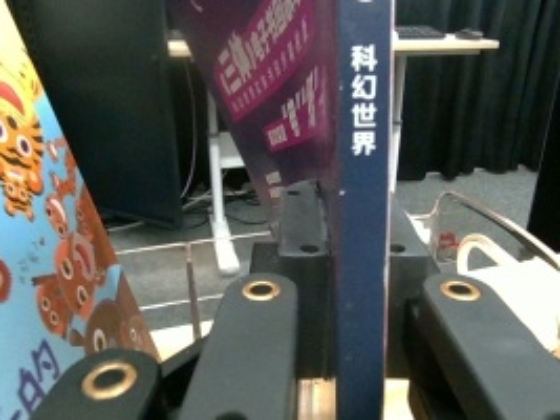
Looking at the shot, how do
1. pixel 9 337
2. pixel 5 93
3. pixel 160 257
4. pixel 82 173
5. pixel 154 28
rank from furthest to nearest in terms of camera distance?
pixel 82 173
pixel 154 28
pixel 160 257
pixel 5 93
pixel 9 337

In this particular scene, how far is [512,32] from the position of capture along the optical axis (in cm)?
213.3

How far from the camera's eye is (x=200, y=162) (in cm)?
189.8

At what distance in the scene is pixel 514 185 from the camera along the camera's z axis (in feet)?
7.318

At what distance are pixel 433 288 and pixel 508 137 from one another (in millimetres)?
2553

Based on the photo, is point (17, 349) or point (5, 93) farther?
point (5, 93)

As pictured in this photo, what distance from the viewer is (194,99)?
1769 millimetres

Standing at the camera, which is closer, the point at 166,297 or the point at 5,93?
the point at 5,93

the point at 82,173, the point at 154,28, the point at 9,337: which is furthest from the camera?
the point at 82,173

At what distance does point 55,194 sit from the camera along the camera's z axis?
0.597 feet

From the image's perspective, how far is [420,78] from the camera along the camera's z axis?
2081 mm

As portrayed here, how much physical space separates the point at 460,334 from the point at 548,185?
58.68 inches

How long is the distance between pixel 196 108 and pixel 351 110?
1804mm

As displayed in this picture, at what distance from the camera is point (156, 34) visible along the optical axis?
1305mm

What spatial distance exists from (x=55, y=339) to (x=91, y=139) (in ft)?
5.317

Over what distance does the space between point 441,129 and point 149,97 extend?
147.9 cm

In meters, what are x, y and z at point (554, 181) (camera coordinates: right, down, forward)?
(0.813, -0.084, 1.324)

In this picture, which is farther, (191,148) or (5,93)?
(191,148)

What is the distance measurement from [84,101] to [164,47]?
1.427ft

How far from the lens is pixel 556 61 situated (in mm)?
2169

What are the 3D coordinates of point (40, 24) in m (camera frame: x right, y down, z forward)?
(-0.807, -0.627, 1.521)

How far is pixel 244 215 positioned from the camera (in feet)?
6.384

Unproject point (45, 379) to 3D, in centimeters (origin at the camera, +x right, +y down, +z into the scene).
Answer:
(-7.5, 5.4, 14.8)
